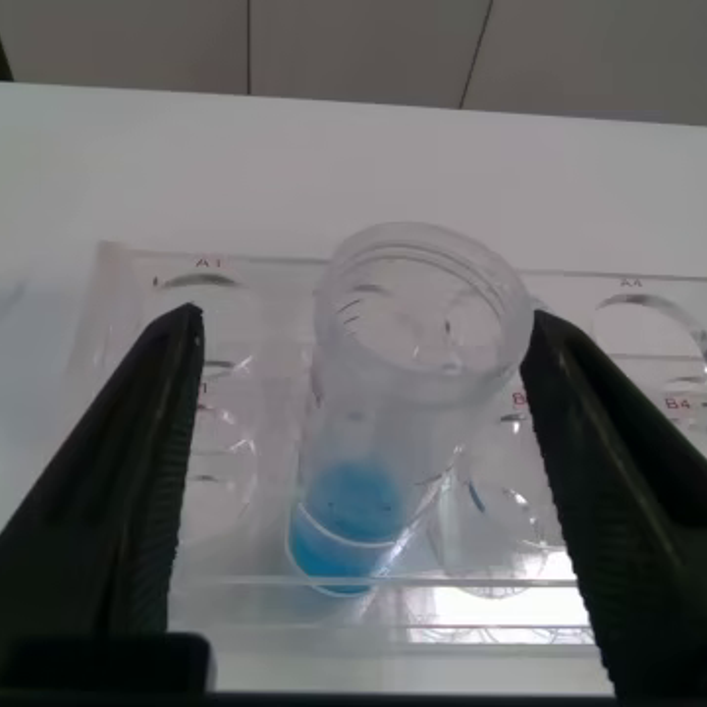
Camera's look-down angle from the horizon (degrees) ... 55°
